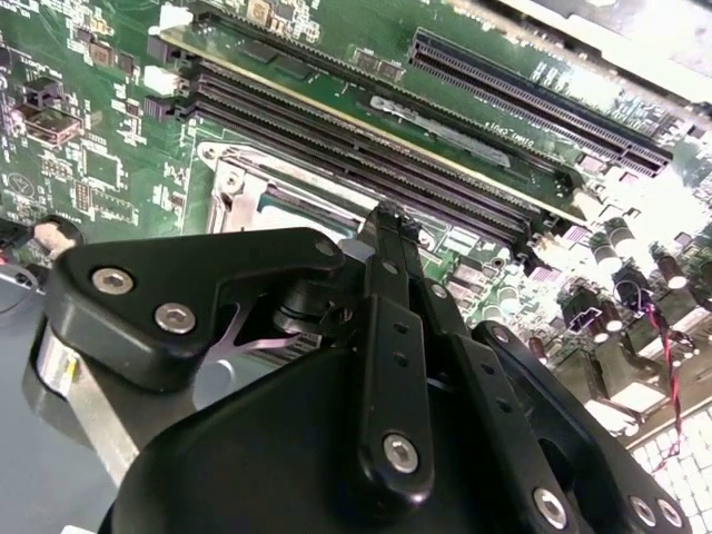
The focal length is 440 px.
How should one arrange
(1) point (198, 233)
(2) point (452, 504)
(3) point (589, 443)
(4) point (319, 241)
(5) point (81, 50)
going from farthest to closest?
(1) point (198, 233), (5) point (81, 50), (4) point (319, 241), (3) point (589, 443), (2) point (452, 504)

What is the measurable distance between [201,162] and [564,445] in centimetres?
15.9

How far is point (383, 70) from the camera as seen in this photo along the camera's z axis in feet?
0.473

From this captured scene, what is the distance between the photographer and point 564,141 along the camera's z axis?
0.487 feet

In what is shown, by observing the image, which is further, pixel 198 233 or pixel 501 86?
pixel 198 233

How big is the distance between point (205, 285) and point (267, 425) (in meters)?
0.029

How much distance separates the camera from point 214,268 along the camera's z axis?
85mm

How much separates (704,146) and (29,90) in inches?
9.28

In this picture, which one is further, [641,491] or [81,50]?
[81,50]

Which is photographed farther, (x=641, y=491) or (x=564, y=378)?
(x=564, y=378)

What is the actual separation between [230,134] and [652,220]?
6.35 inches

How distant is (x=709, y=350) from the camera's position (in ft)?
0.554

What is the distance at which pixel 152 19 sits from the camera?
0.486 ft

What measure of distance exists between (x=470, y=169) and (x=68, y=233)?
19.1cm

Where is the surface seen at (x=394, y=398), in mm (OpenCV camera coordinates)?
(6, 22, 71)

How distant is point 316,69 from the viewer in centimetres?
14.0

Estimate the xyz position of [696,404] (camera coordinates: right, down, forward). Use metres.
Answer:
(0.130, 0.053, 0.166)

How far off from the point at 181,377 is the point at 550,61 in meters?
0.135

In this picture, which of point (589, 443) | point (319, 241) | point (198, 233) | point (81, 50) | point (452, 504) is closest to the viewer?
point (452, 504)

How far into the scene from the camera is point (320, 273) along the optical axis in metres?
0.105

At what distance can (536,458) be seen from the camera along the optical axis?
0.238ft

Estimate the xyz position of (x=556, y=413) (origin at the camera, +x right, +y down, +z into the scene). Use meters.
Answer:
(0.045, 0.033, 0.097)

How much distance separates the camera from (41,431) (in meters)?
0.192
